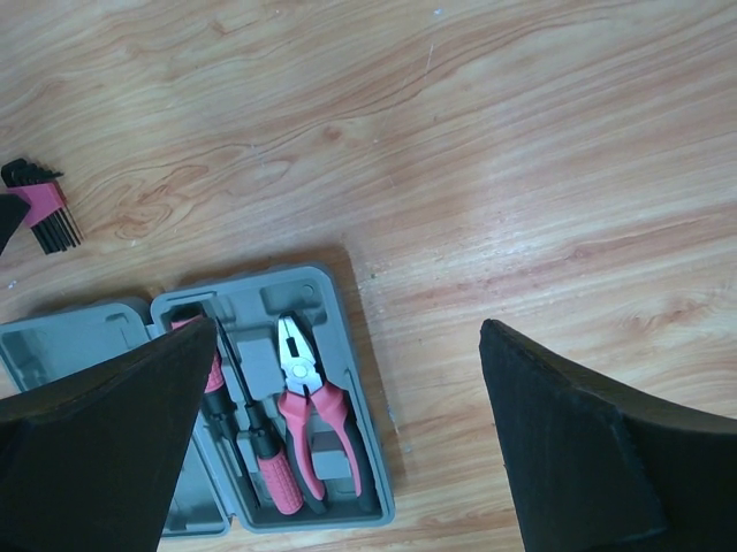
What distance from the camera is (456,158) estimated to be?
25.4cm

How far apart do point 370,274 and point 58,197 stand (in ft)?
0.682

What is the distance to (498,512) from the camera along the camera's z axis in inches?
13.23

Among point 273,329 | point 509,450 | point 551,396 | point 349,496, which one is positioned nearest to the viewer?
point 551,396

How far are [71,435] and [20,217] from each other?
26.9 centimetres

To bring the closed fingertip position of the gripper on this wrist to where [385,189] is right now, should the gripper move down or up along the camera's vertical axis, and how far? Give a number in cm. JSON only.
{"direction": "up", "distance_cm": 6.9}

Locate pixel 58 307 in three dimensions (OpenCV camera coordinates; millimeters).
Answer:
(-223, 25, 323)

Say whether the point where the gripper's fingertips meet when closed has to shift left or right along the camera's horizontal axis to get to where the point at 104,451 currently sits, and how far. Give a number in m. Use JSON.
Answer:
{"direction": "left", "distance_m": 0.045}

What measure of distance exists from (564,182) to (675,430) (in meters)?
0.217

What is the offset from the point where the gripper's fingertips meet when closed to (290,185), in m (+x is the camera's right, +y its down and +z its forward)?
(-0.038, -0.072, 0.122)

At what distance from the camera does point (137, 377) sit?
101mm

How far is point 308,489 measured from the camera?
1.051 ft

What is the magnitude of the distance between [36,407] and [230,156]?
0.215 metres

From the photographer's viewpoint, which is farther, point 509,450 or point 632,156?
point 632,156

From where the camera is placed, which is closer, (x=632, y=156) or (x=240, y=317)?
(x=632, y=156)

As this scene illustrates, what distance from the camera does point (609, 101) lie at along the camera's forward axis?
0.234 meters

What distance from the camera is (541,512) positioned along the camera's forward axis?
0.100 meters

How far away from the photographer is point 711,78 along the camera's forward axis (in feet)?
0.738

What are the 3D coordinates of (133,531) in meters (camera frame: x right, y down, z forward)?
(-0.052, 0.058, 0.099)

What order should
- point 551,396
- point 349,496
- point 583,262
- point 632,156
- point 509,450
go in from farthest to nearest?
1. point 349,496
2. point 583,262
3. point 632,156
4. point 509,450
5. point 551,396

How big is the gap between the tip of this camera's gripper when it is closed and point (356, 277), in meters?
0.138

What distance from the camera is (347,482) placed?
0.333 meters

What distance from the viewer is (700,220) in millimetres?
248

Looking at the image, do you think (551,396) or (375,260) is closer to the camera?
(551,396)

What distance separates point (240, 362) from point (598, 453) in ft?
0.836

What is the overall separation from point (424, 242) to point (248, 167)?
116 mm

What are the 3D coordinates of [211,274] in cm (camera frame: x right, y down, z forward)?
(-10.2, 0.1, 29.8)
